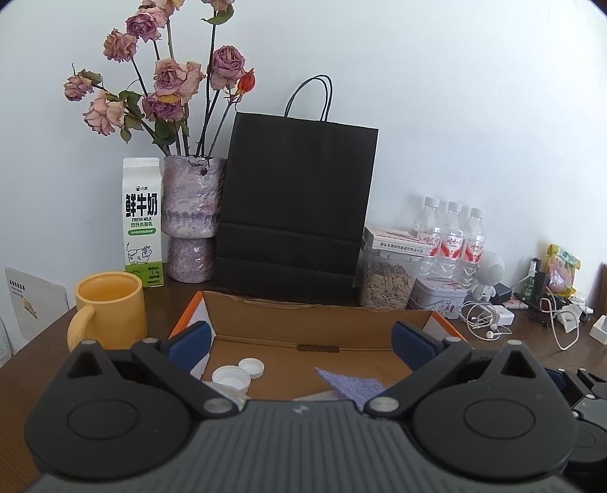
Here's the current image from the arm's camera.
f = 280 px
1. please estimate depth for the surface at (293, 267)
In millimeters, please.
508 mm
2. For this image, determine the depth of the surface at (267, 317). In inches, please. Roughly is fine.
14 in
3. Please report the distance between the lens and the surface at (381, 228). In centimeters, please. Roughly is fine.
54 cm
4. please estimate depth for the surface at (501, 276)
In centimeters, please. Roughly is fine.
56 cm
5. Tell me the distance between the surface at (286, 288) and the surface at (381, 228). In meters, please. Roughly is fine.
0.22 m
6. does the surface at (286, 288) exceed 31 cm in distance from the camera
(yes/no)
Yes
